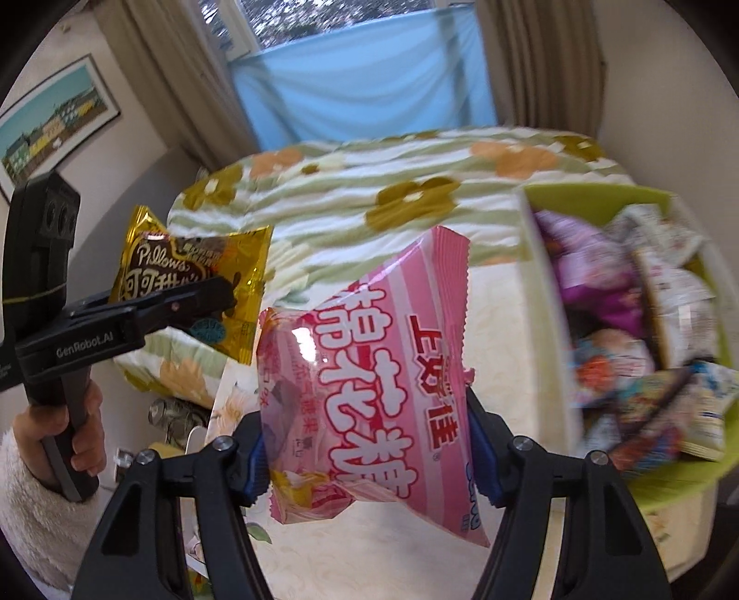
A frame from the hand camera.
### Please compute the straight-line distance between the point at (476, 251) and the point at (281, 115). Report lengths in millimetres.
1324mm

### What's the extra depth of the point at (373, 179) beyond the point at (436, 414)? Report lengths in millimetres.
770mm

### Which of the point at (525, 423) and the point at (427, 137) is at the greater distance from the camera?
The point at (427, 137)

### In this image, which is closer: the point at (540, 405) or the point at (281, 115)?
The point at (540, 405)

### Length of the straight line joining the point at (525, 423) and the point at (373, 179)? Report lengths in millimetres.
836mm

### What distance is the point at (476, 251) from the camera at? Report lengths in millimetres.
593mm

